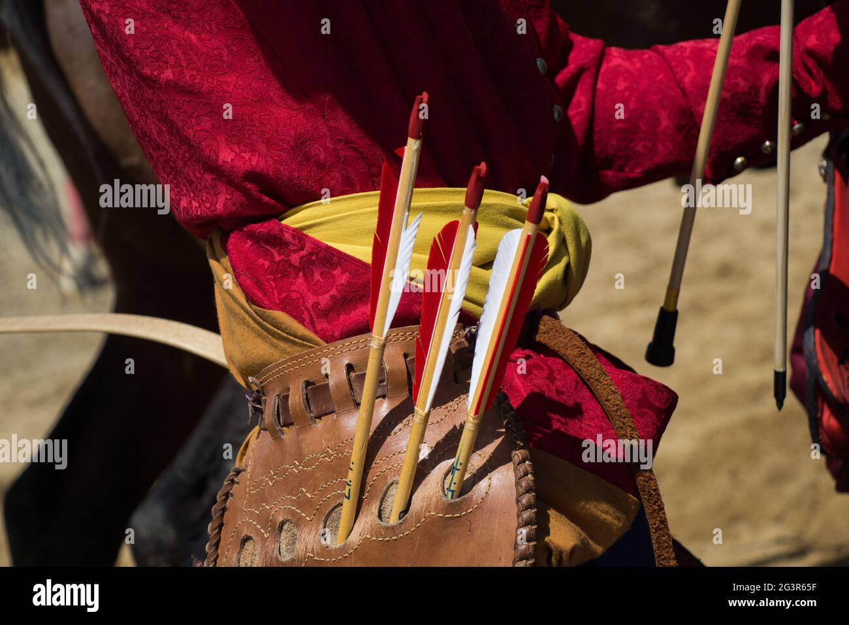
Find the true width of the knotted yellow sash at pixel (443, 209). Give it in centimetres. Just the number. 8.7
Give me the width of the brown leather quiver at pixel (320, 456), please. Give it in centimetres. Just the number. 21.2
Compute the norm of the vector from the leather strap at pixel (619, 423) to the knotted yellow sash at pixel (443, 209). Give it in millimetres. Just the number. 203
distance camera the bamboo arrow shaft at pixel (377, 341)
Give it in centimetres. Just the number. 94.3
